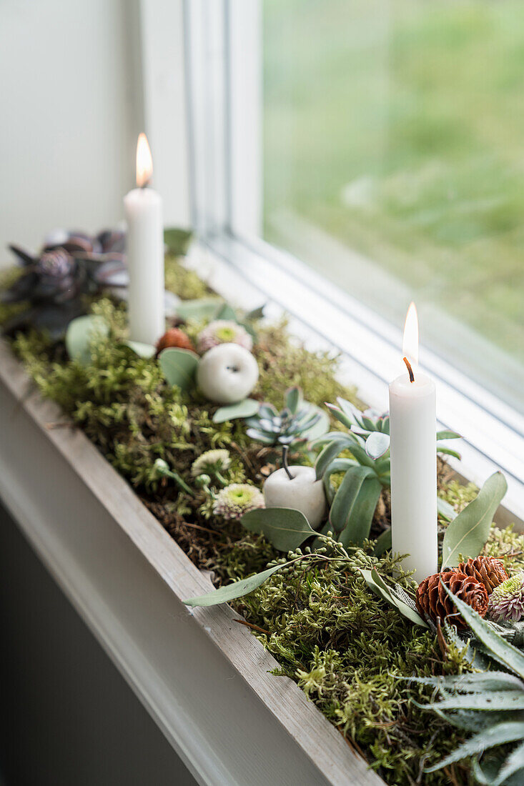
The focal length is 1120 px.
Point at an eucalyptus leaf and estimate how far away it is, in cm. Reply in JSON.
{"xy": [234, 589], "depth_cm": 55.3}
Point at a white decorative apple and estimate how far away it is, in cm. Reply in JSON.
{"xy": [226, 374], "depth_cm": 68.5}
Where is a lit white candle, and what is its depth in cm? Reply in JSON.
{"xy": [413, 459], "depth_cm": 52.2}
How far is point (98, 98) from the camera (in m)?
0.92
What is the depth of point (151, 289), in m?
0.73
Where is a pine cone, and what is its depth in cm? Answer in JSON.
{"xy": [442, 600], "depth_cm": 51.9}
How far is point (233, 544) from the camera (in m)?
0.61
